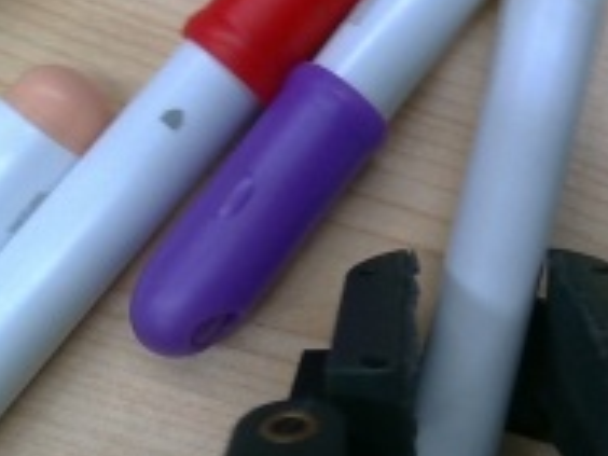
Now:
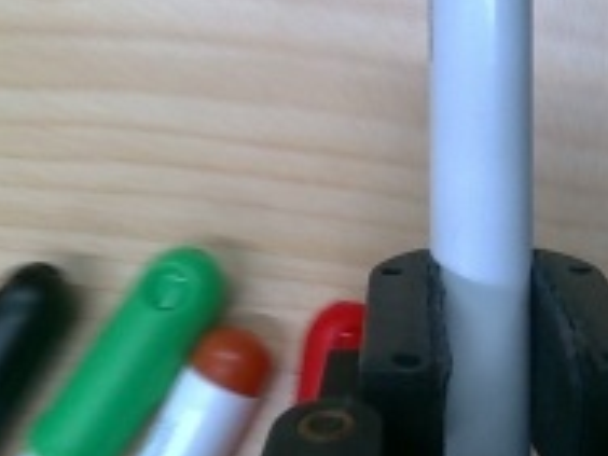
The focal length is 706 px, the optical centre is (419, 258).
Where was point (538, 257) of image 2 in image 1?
on the gripper
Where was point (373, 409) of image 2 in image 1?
on the gripper
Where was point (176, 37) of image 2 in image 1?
out of view
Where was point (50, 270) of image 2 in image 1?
out of view
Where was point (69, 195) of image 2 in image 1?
out of view
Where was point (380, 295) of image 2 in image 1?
on the gripper
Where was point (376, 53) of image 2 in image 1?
out of view
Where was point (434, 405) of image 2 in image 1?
on the gripper
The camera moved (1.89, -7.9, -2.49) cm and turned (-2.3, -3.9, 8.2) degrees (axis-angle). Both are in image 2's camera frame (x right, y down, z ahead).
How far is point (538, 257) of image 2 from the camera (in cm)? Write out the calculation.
Match in image 1: it moves with the camera, so can't triangulate
Estimated depth ≈ 10.6 cm
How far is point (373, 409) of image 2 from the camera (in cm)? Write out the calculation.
Match in image 1: it moves with the camera, so can't triangulate
Estimated depth ≈ 7.4 cm
